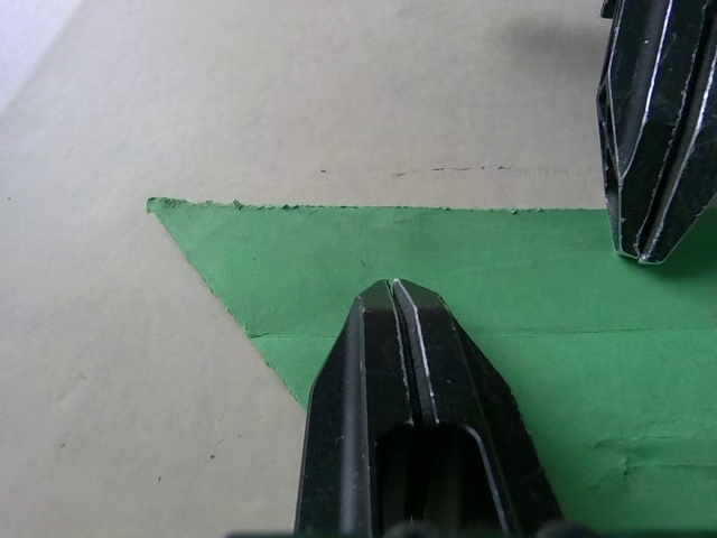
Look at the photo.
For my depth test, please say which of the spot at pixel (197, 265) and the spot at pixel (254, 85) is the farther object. spot at pixel (254, 85)
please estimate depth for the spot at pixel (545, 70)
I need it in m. 0.145
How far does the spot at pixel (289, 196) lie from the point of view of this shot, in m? 0.125
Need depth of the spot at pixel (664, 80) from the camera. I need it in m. 0.092
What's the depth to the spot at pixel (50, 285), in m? 0.120
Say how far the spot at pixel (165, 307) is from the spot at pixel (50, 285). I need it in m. 0.037
